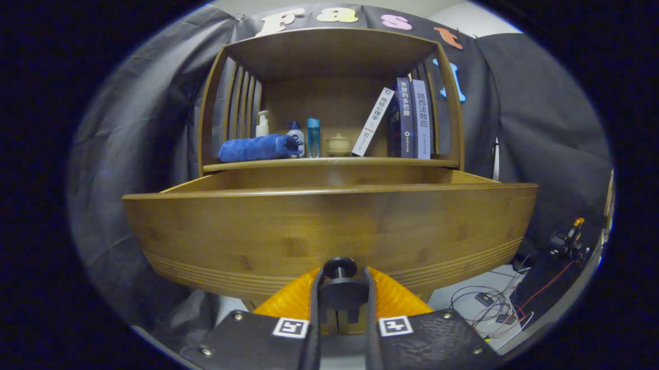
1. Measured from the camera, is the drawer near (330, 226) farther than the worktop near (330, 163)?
no
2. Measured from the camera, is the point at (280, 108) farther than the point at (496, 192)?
yes
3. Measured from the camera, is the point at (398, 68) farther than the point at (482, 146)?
no
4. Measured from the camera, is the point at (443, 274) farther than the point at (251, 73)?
no
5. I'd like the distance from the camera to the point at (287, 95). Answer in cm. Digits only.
62.0
